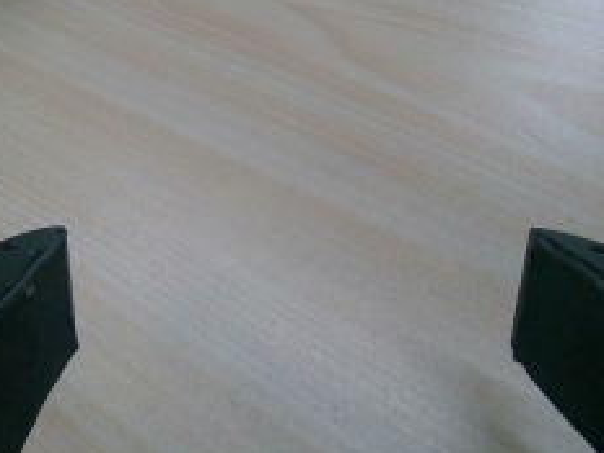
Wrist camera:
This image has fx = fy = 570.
how much farther is the point at (457, 50) compared to the point at (569, 430)
Give it in mm. No need to be exact. Just the number.
65
The point at (278, 443) vs the point at (281, 125): is the first one nearer the camera? Yes or no?
Yes
Answer this for the image: the point at (545, 430) closer to the camera than the point at (115, 128)? Yes or no?
Yes
So how far is the point at (569, 430) from the point at (545, 430)? Give it in mm. No need to be exact. Just the number.
4
i need the depth for the point at (545, 1)
Give it in mm. No need to be exact. Just the number.
193
Calculate the distance from the point at (115, 128) to the point at (278, 443). Give it in mm. No need to be exact. Just the number.
111
